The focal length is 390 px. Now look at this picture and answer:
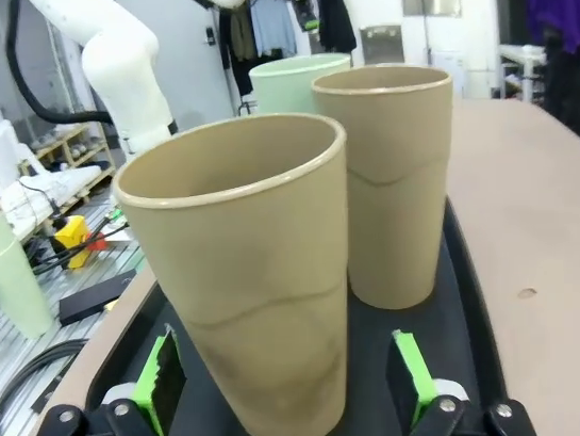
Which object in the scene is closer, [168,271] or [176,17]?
[168,271]

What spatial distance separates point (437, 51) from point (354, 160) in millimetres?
3941

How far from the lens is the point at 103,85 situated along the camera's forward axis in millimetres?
553

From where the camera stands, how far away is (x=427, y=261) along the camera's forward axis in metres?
0.248

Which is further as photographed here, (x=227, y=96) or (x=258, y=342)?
(x=227, y=96)

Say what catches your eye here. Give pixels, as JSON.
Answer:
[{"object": "mint cup", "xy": [302, 76]}]

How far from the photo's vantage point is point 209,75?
391.3 centimetres

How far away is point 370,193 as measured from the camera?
0.219 metres

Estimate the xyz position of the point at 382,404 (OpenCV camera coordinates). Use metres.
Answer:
(0.054, 0.106, 0.200)

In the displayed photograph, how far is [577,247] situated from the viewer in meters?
0.287

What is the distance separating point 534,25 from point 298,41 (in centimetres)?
244.1

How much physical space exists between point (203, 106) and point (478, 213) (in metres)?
4.095

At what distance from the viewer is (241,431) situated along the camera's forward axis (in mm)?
198

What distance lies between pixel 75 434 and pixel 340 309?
0.108 m

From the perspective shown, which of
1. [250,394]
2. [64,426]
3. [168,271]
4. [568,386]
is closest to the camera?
[64,426]

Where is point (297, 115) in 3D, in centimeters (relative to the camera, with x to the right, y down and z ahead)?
(0.3, -4.4, 16.1)

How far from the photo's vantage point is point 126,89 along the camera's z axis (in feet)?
1.903

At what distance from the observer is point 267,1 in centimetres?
342.9
